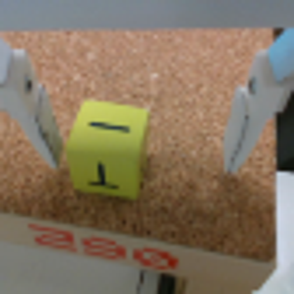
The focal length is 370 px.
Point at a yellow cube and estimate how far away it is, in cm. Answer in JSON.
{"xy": [106, 145], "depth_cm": 16.2}
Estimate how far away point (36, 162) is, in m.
0.201
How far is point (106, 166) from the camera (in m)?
0.168
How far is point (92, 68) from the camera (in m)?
0.250
